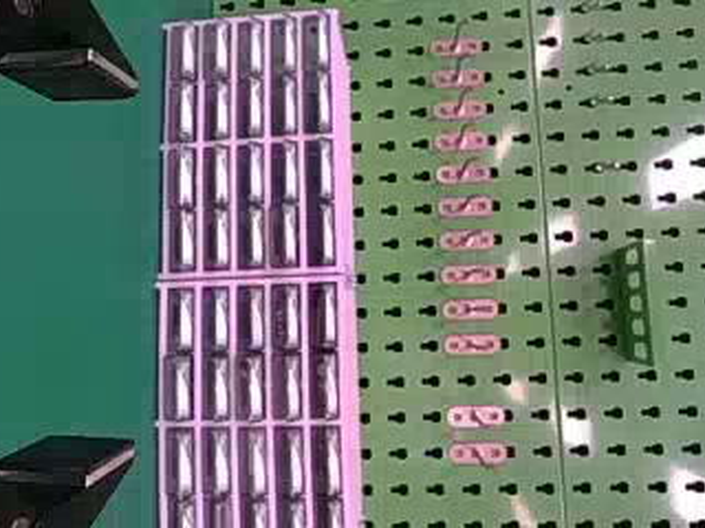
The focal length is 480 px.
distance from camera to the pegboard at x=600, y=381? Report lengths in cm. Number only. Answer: 63.7
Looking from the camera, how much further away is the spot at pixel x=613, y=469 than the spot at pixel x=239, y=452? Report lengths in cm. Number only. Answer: 9.2
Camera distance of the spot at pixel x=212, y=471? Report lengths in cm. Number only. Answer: 53.4
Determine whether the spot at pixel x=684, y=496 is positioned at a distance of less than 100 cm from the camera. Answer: yes
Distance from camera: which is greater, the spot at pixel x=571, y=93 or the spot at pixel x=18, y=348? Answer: spot at pixel x=571, y=93
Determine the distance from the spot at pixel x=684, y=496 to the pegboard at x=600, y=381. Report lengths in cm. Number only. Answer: 17.9
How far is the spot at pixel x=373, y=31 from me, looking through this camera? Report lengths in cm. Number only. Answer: 68.7
